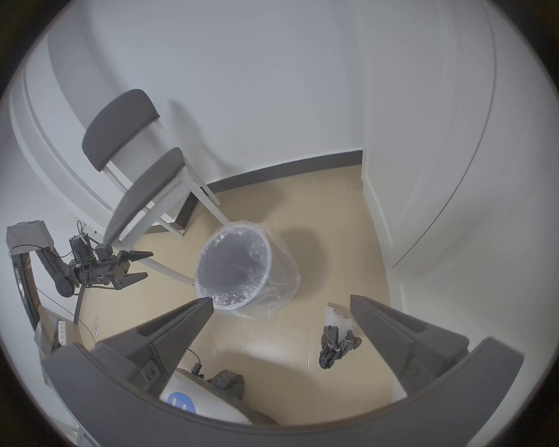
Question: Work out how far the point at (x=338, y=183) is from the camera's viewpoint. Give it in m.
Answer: 0.718

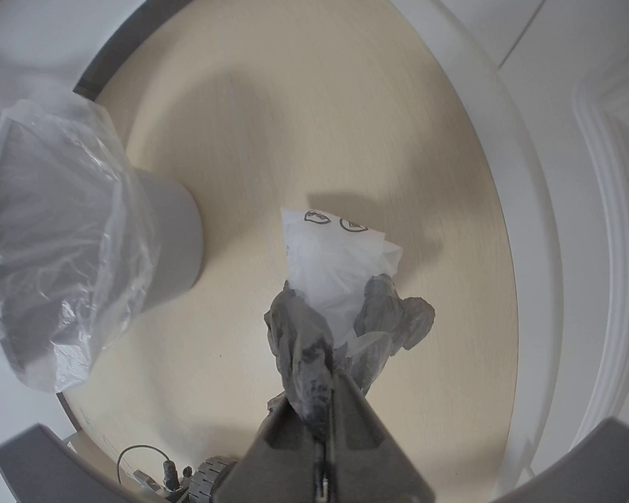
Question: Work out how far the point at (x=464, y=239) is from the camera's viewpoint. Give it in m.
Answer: 0.188

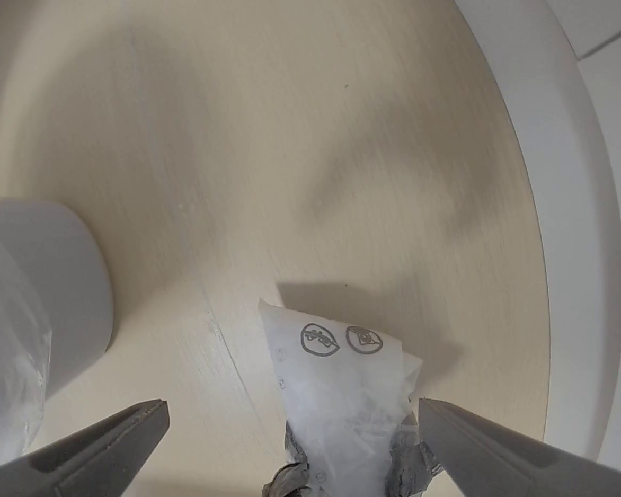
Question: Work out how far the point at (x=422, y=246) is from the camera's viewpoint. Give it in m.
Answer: 0.188

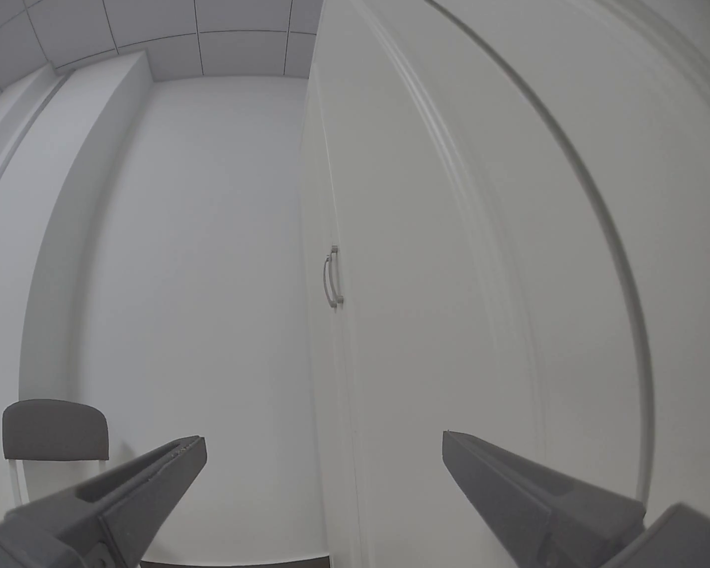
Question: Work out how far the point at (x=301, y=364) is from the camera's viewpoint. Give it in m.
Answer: 0.981

